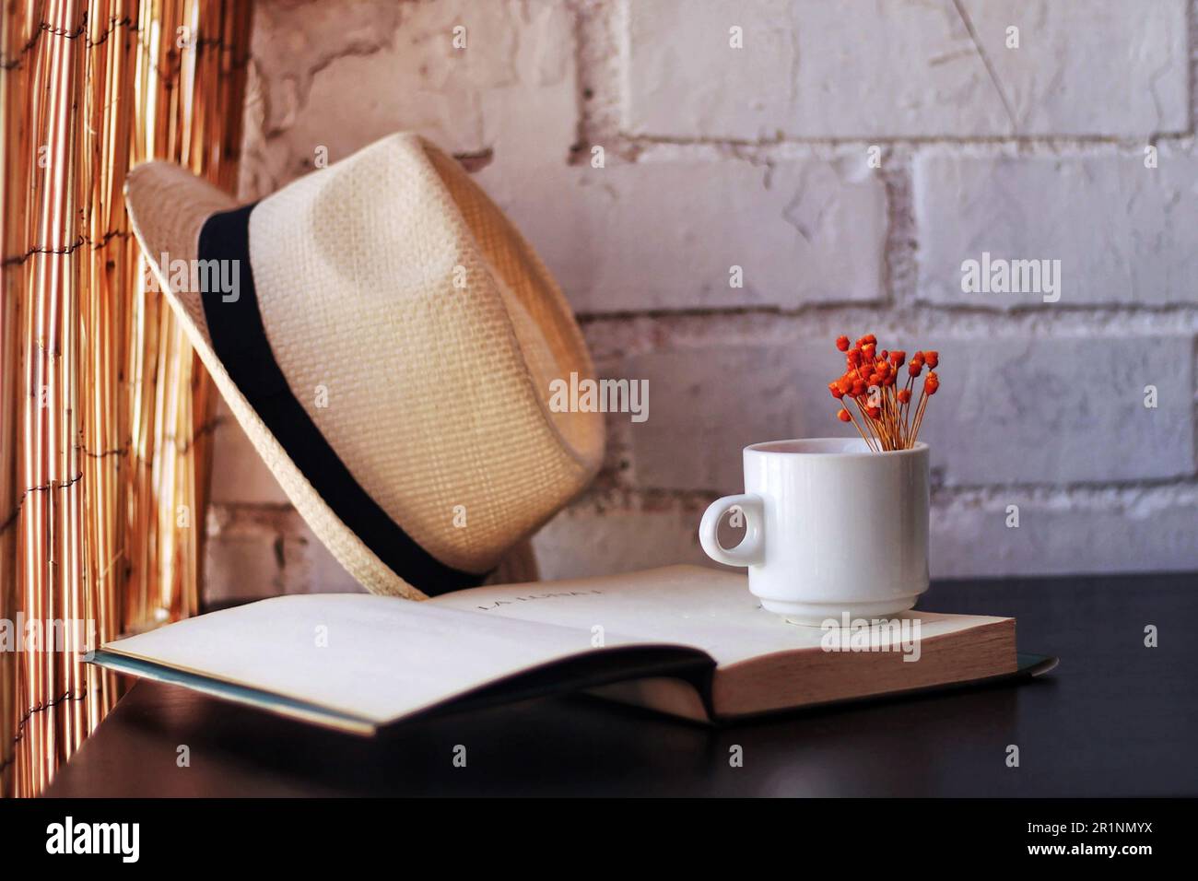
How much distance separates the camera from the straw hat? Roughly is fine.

77 centimetres

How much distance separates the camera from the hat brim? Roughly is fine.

79 centimetres

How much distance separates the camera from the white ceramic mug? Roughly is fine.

69 centimetres

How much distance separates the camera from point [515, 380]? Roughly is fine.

77 centimetres

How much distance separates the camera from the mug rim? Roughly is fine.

69 centimetres

